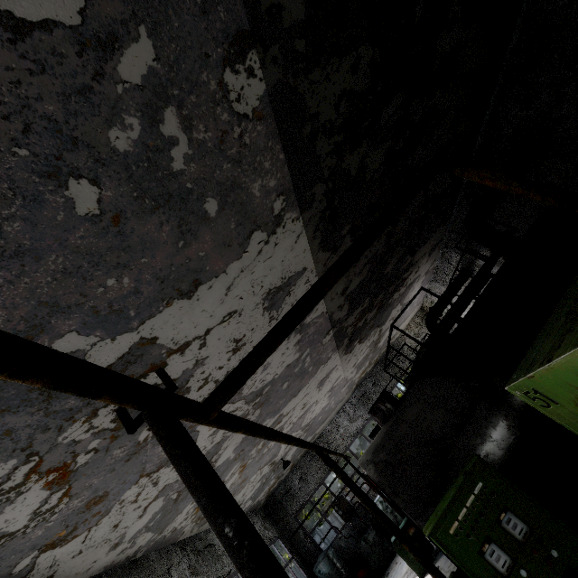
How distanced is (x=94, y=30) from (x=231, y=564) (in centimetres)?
1612

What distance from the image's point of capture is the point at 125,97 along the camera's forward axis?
2.72 meters

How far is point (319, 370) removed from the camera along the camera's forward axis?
11.9m

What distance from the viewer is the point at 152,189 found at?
3336mm

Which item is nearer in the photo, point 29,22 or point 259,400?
point 29,22

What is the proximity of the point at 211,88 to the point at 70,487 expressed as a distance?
6545 mm

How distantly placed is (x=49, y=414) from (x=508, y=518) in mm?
6336

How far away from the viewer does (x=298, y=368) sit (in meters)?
10.0

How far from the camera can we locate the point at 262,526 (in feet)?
53.5

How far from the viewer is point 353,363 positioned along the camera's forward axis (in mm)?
15898

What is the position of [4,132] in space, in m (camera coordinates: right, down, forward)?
(-2.25, -1.24, 2.29)

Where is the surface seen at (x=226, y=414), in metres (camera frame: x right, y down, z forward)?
(-0.47, 0.95, 2.18)

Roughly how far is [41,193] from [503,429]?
280 inches

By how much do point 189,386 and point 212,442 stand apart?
10.6 ft

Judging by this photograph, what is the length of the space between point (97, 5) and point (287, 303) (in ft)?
18.5

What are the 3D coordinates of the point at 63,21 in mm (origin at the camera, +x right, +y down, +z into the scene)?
(-1727, -2052, 2215)

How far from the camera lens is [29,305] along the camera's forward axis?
10.0 feet

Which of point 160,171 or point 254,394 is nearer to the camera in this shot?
point 160,171

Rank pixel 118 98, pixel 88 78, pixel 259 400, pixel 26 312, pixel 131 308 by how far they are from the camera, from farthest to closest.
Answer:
1. pixel 259 400
2. pixel 131 308
3. pixel 26 312
4. pixel 118 98
5. pixel 88 78

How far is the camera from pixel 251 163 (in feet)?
13.6

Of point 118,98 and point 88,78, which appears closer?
point 88,78

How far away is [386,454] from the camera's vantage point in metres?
5.71

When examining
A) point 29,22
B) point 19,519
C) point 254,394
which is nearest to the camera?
point 29,22
